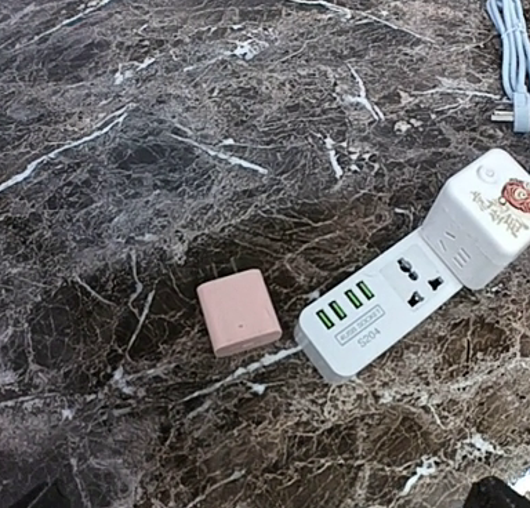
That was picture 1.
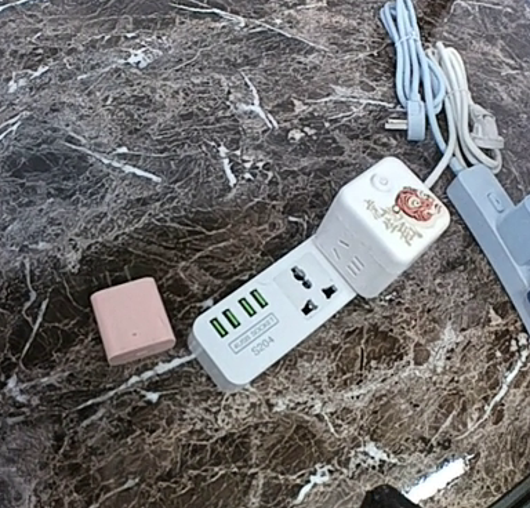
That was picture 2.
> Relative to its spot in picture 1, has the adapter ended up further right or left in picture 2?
left
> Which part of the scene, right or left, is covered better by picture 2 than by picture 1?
right
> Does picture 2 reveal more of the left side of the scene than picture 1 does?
no
